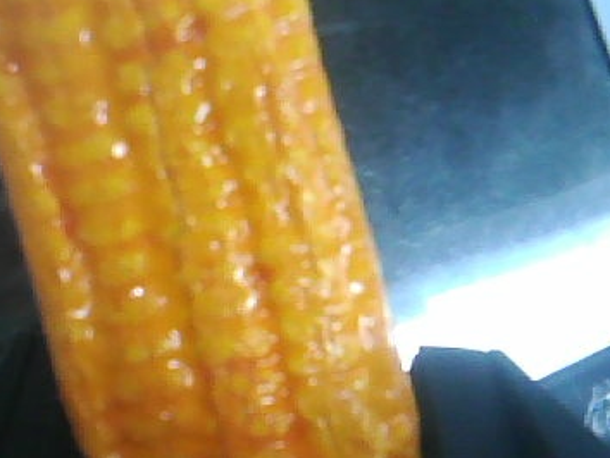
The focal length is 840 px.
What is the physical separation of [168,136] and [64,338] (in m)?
0.024

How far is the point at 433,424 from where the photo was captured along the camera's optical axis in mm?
96

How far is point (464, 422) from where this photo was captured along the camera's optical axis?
96 mm

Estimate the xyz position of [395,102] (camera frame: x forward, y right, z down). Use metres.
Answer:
(0.147, 0.016, -0.022)

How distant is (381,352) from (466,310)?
60 millimetres

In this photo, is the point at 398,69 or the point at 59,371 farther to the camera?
the point at 398,69

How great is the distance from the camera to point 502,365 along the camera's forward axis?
0.344 ft

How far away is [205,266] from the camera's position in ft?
0.283

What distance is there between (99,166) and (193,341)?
20 millimetres

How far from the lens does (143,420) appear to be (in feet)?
0.284

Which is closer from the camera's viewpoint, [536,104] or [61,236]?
[61,236]

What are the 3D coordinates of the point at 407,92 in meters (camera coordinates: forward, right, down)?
(0.148, 0.018, -0.024)

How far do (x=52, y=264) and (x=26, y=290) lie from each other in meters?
0.049

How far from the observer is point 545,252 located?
6.02 inches

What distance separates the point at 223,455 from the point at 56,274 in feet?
0.083

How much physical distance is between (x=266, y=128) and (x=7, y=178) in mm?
28

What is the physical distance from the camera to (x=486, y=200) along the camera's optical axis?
0.494 ft

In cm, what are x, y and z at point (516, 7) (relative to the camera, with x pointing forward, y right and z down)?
(15.3, 3.8, -4.0)

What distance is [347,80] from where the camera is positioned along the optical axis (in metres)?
0.145

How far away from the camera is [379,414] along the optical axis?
0.299 feet

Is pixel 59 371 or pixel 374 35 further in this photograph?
pixel 374 35
